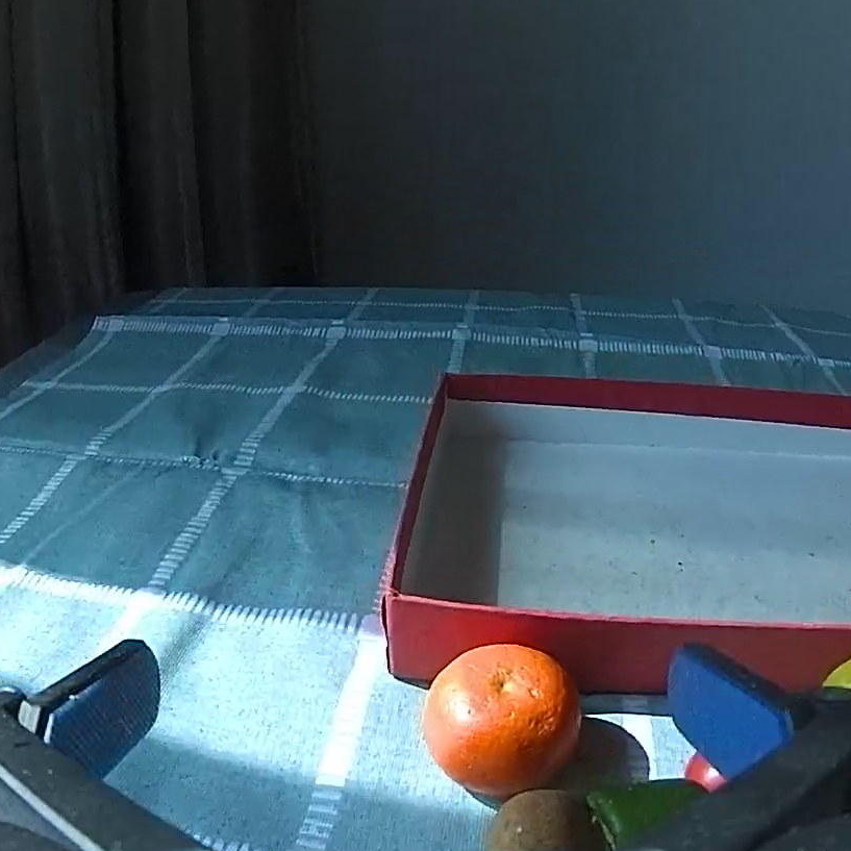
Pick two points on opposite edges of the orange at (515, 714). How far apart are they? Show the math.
Physical size ~ 4.4 cm
Edge pixels: (426, 748), (578, 691)
Size in pixels = sqrt((578 - 426)**2 + (748 - 691)**2) = 162 px
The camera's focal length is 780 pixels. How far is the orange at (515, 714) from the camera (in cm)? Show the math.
Distance from the camera = focal length * physical size / size in pixels = 780 * 4.4 / 162 = 21.2 cm
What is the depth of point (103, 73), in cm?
81.3
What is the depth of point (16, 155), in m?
0.755
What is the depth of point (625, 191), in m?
1.160
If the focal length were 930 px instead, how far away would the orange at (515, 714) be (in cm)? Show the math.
Distance from the camera = focal length * physical size / size in pixels = 930 * 4.4 / 162 = 25.3 cm
